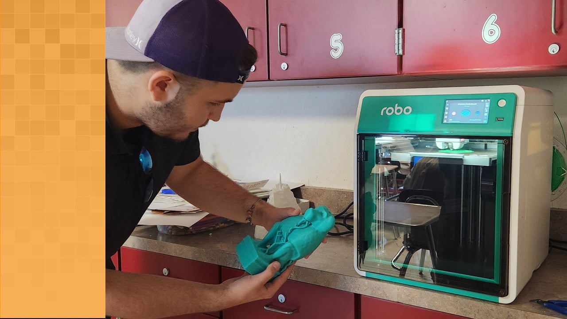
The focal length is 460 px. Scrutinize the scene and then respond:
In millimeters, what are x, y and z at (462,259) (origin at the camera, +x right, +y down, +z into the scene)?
(454, 254, 1169)

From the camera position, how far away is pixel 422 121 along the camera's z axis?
3.86ft

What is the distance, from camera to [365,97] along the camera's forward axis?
1.29 m

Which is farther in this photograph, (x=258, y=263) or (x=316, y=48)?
(x=316, y=48)

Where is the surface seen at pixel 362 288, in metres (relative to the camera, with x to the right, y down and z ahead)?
(0.22, 0.36, 1.28)

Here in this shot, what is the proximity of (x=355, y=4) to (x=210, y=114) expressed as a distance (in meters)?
0.65

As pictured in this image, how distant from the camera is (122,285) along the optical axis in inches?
40.4

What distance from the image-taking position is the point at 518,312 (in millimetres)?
1062

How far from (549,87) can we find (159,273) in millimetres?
1500

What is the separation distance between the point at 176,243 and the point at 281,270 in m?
0.57

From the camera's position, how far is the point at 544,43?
1176 mm

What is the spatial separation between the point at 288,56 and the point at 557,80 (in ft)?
2.93

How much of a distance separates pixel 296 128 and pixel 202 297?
1.10 metres

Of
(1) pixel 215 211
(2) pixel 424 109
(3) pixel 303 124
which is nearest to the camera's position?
(2) pixel 424 109

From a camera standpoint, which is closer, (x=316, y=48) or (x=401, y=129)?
(x=401, y=129)

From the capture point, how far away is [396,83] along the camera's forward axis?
1.82 meters

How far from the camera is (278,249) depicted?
1178 millimetres

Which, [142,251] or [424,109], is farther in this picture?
[142,251]

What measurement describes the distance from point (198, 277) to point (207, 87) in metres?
0.84

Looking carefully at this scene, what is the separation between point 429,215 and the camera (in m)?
1.21

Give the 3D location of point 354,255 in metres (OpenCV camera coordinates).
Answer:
(0.20, 0.27, 1.30)

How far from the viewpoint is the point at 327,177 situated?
201cm

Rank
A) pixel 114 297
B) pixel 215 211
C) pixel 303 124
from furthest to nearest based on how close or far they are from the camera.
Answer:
pixel 303 124, pixel 215 211, pixel 114 297
